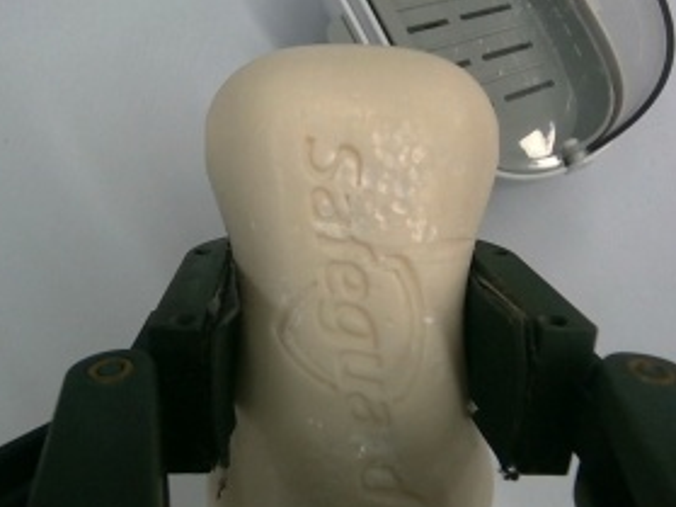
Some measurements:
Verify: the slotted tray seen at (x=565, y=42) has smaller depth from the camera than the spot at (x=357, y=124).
no
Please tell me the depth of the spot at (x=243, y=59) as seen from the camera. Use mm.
207mm
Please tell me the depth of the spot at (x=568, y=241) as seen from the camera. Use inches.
8.5in
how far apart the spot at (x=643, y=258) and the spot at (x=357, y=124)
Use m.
0.187m
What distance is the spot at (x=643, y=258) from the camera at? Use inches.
8.7in
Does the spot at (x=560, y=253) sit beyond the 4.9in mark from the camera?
yes
